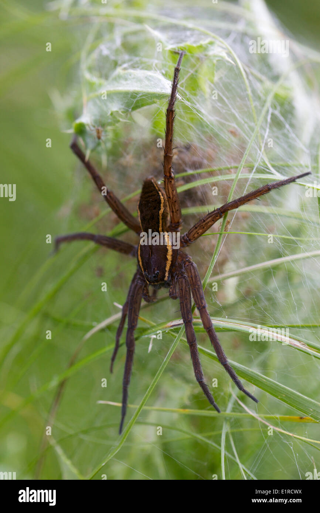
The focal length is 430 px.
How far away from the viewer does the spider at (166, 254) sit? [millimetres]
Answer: About 76 millimetres.
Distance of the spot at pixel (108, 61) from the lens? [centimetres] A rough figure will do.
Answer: About 9 centimetres.
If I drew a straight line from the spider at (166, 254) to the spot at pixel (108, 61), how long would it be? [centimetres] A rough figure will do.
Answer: About 5 centimetres.
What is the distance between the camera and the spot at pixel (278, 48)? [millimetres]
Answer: About 97 millimetres.
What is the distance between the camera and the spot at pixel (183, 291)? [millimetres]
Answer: About 71 millimetres.
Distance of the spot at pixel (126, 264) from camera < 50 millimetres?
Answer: No.
